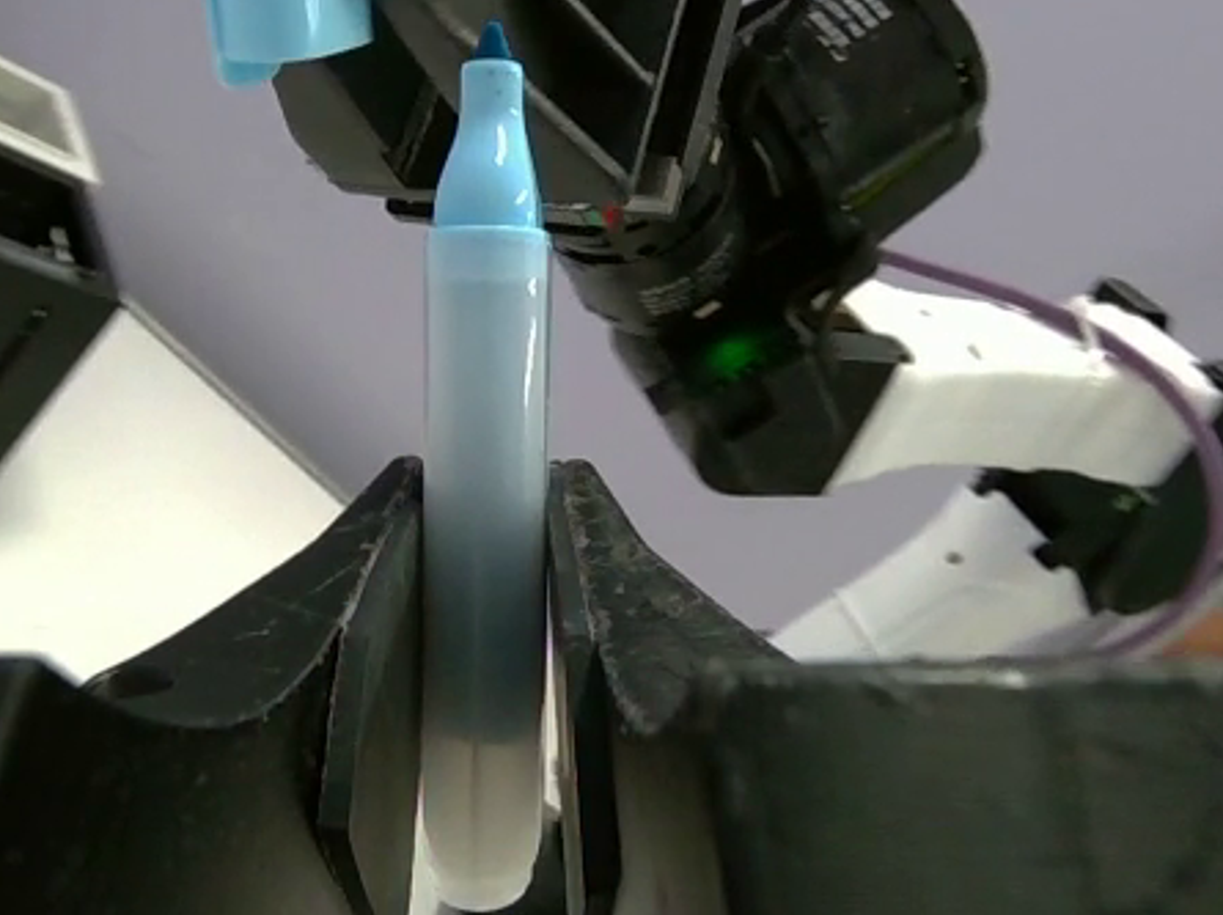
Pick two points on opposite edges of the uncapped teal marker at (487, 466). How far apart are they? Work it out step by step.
True span ≈ 1.4 cm
Edge pixels: (424, 466), (545, 467)
Span in the image = sqrt((545 - 424)^2 + (467 - 466)^2) = 121 px
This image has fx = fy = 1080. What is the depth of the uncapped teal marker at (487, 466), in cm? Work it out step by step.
Depth = focal length * true span / span in the image = 1080 * 1.4 / 121 = 12.5 cm
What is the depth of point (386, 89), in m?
0.187
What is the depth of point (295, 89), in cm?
19.0
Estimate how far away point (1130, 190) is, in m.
0.696
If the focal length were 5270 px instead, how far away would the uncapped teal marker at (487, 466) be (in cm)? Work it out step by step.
Depth = focal length * true span / span in the image = 5270 * 1.4 / 121 = 61.0 cm
